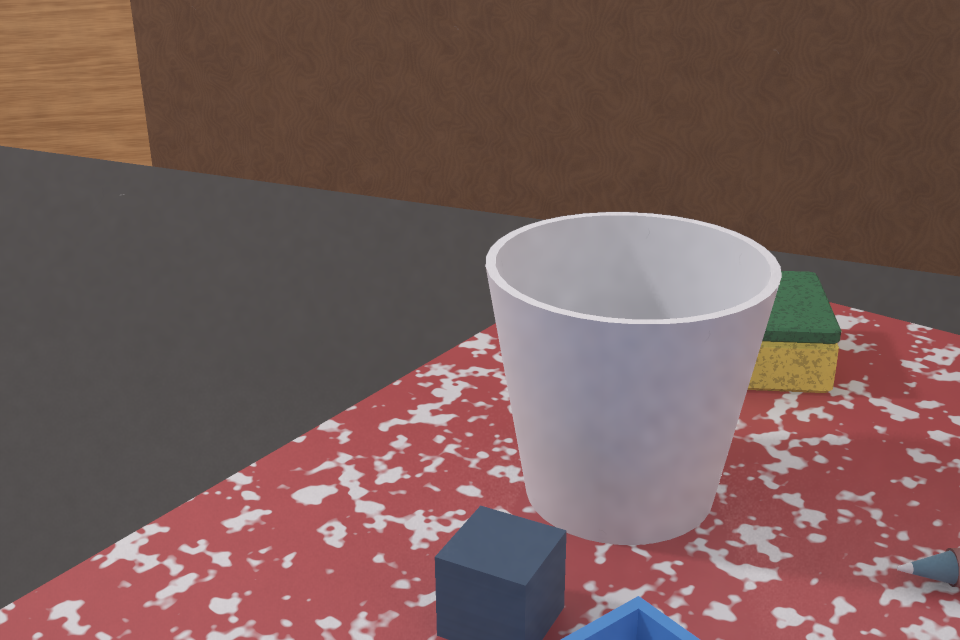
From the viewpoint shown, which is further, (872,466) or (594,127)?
(594,127)

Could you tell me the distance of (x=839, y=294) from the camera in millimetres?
516

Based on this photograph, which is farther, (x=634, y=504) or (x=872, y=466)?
(x=872, y=466)

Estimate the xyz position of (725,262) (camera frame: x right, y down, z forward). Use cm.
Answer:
(7.9, -1.8, 36.2)

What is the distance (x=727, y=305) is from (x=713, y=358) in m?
0.055

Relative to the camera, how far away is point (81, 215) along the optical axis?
0.618 meters

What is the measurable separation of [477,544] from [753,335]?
9.7cm

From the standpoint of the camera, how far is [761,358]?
426mm

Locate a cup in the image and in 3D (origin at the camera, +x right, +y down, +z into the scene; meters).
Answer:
(627, 385), at (0.041, 0.018, 0.311)

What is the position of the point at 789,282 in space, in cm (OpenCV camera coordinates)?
(12.6, -1.5, 45.9)

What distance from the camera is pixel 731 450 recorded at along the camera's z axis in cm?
39.4

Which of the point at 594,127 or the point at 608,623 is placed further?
the point at 594,127

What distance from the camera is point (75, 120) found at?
306.8 cm

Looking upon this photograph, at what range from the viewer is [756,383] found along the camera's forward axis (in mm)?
430

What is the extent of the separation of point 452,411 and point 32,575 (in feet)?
0.509

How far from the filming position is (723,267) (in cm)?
36.2

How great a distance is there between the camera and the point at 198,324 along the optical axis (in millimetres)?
491

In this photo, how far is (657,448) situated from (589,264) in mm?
79
